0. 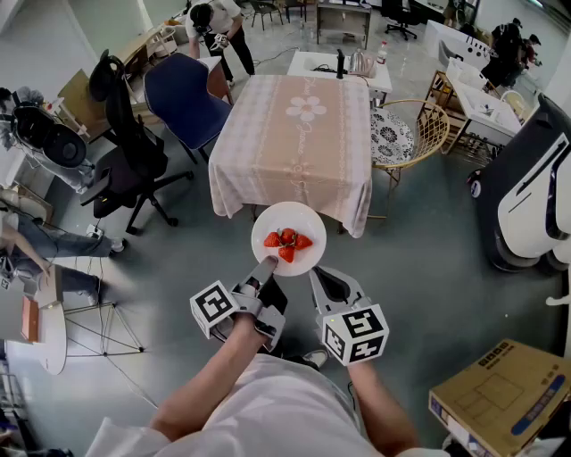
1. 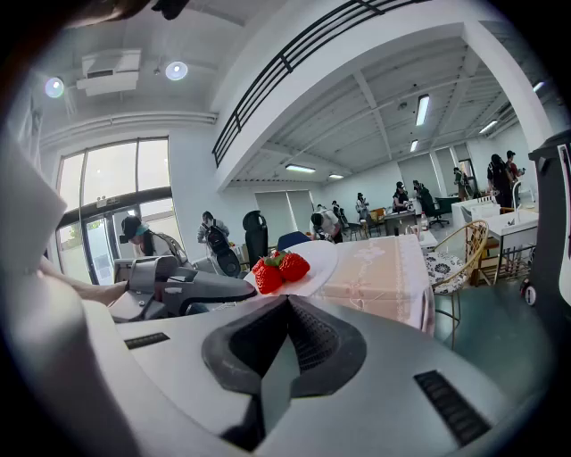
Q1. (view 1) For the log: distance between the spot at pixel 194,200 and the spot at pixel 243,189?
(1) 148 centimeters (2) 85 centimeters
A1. 1

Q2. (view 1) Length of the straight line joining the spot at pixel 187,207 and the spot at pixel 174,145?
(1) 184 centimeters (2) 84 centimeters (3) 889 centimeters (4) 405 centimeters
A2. 1

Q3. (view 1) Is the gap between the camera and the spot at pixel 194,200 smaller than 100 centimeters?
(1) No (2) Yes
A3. 1

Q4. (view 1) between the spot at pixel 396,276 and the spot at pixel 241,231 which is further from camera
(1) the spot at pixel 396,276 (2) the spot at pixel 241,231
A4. 2

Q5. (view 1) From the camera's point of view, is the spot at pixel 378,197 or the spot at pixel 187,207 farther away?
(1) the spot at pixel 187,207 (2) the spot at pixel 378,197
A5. 2

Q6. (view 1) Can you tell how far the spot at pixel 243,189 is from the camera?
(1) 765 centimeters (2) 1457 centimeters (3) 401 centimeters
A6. 3

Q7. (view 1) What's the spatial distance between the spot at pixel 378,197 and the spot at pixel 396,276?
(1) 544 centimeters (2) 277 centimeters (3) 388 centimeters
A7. 1

